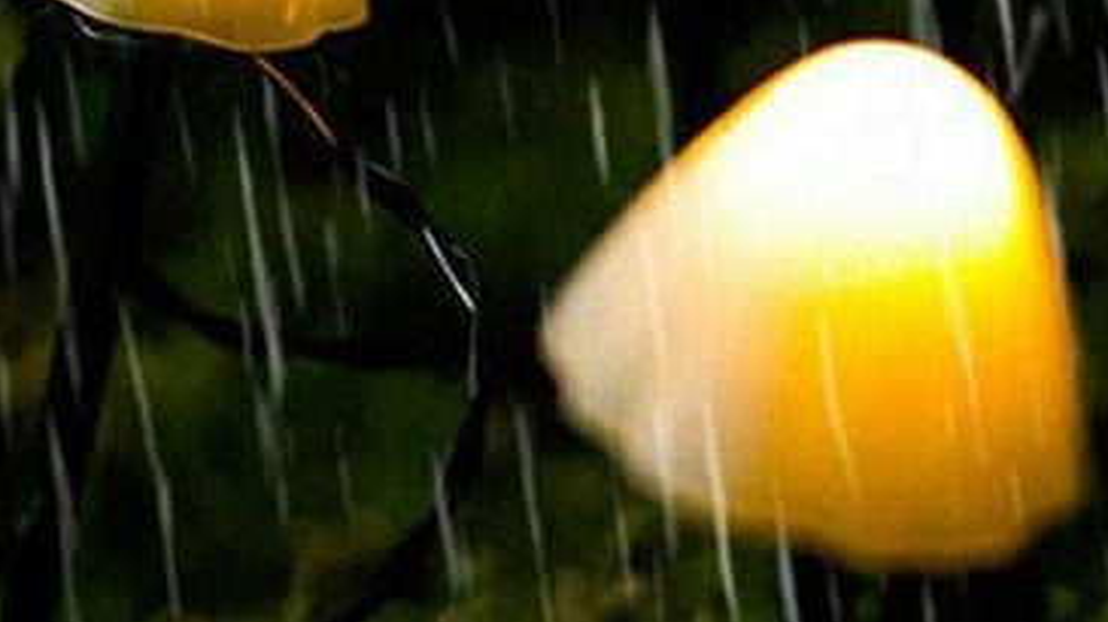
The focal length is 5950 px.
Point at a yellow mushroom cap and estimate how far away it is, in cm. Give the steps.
Location: (842, 323)
Endpoints: (642, 195), (1085, 493)
Size in the image = sqrt((1085 - 642)^2 + (493 - 195)^2) = 534 px
Physical size: about 4.8 cm
Distance = focal length * physical size / size in the image = 5950 * 4.8 / 534 = 53.5 cm
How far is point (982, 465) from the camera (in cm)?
53.7
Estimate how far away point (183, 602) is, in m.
0.70
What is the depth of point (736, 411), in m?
0.54
